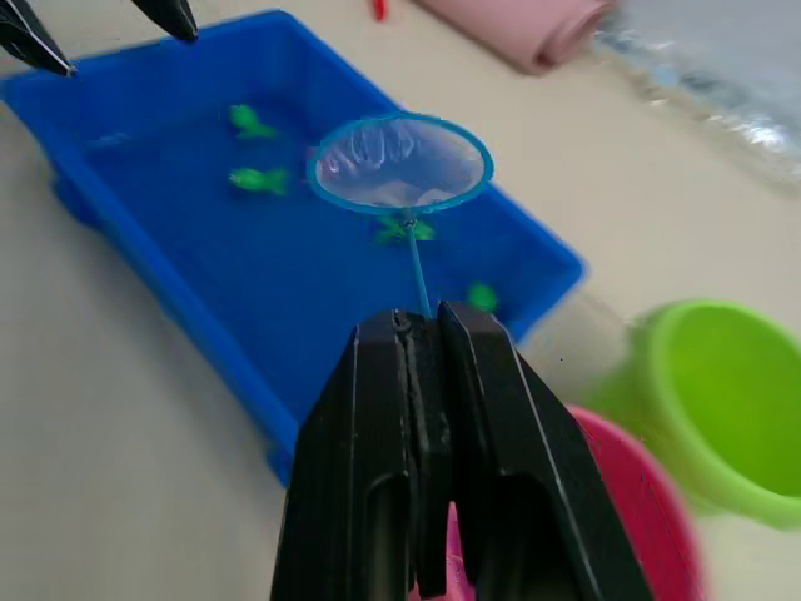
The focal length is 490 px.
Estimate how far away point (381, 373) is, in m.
0.066
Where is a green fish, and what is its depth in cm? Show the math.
Location: (254, 180)
Edge pixels: (229, 180), (287, 182)
Apparent size = √((287 − 229)² + (182 − 180)²) = 58 px
Real size ≈ 3.9 cm
Distance from the camera = focal length × real size ÷ apparent size = 490 × 3.9 ÷ 58 = 32.9 cm
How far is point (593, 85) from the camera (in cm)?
56.9
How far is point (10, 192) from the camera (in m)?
0.306
